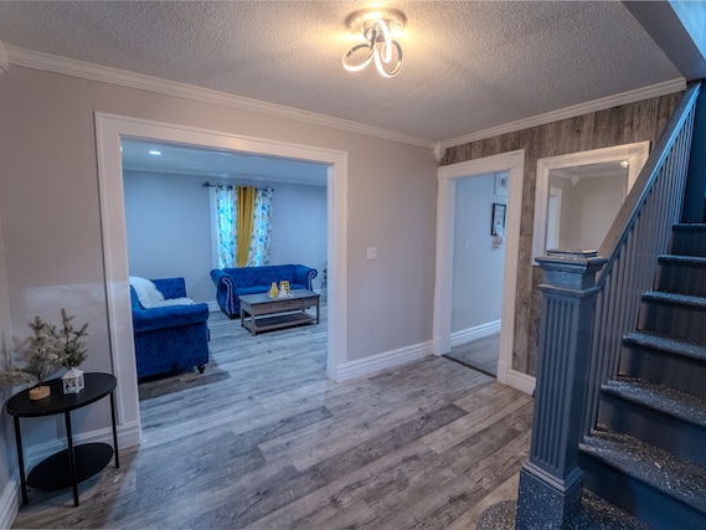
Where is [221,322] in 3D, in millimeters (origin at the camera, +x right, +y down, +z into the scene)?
(-2022, 883, 5196)

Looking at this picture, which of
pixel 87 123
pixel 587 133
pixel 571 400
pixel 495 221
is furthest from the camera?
pixel 495 221

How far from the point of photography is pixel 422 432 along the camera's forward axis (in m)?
2.33

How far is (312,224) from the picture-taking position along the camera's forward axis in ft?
22.9

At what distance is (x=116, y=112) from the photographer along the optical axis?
6.73 feet

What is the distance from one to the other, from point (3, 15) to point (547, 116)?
10.6 feet

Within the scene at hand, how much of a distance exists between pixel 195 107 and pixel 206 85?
176 millimetres

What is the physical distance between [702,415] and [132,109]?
325 cm

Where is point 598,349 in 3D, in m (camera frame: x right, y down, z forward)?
(1.05, 0.36, 1.37)

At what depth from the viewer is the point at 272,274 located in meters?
6.08

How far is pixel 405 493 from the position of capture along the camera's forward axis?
1.80m

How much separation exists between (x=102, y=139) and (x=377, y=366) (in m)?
2.80

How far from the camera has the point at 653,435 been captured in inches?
53.4

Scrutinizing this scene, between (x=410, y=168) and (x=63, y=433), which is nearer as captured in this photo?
(x=63, y=433)

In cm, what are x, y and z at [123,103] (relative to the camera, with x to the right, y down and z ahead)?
(-140, -98, 207)

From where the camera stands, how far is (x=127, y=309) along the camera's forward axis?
2.17 m

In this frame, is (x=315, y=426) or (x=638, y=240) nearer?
(x=638, y=240)

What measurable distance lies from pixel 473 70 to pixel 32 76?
95.4 inches

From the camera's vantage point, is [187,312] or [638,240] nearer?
[638,240]

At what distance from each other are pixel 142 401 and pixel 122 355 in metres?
0.87

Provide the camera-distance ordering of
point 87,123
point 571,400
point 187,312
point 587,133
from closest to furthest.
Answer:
point 571,400 < point 87,123 < point 587,133 < point 187,312

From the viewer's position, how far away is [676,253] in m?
1.94

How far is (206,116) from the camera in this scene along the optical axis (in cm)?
232
